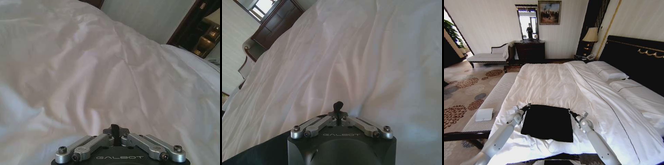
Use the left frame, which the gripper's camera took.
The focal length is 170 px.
Operator: Would pixel (37, 77) be farther from the viewpoint than pixel (5, 146)?
A. Yes B. No
Robot: A.
Operator: Of the two, pixel (216, 37) and pixel (1, 91), which is closest to the camera?
A. pixel (1, 91) B. pixel (216, 37)
Robot: A.
Operator: Which lies at a shorter distance from the camera: pixel (117, 15) or pixel (43, 111)?
A. pixel (117, 15) B. pixel (43, 111)
Robot: B.
Operator: Depth to pixel (188, 25), please.
A. 552.8 cm B. 335.3 cm
Robot: B.
Operator: Estimate, in the real 3D scene, the distance from pixel (216, 37) to pixel (117, 15).
A. 171.3 cm B. 365.0 cm
Robot: A.
Operator: Measure how far pixel (5, 146) and pixel (1, 91) are from each other.
A. 5.7 cm B. 8.5 cm
Robot: B.
